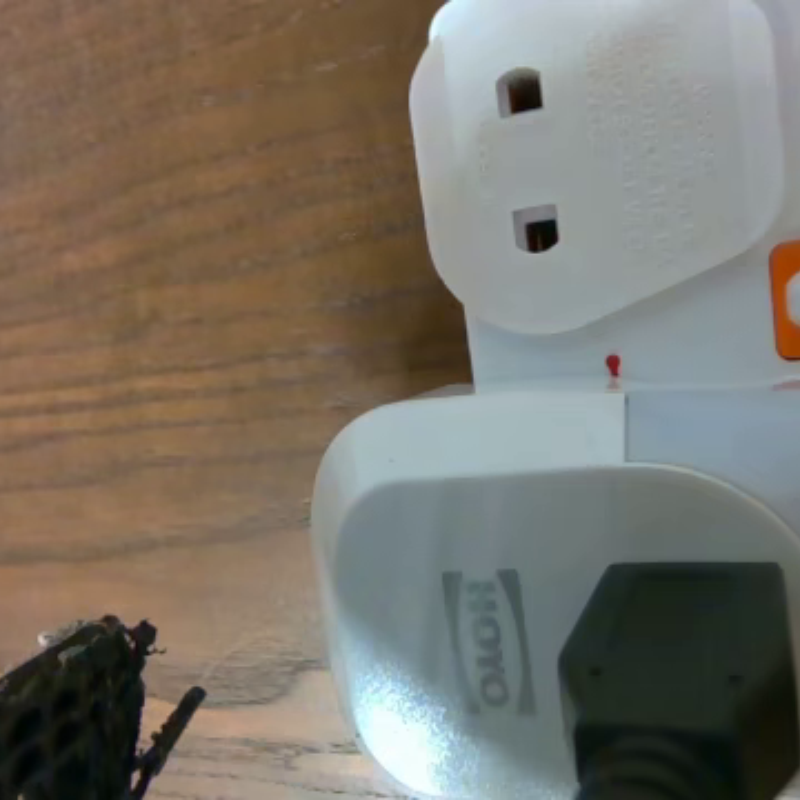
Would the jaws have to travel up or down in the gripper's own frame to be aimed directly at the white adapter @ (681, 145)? up
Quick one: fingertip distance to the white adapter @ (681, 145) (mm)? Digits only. 72
